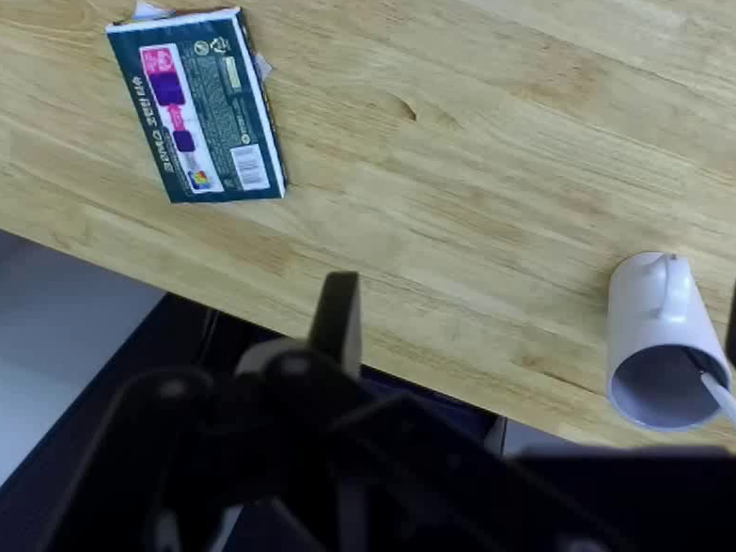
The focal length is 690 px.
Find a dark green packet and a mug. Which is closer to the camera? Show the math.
Dark green packet: pixel (195, 110), depth ≈ 56.1 cm
Mug: pixel (647, 307), depth ≈ 50.7 cm
Depths: 50.7 < 56.1
Closer to the camera: mug
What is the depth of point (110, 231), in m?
0.682
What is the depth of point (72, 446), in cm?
110.8
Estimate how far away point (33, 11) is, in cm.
57.8
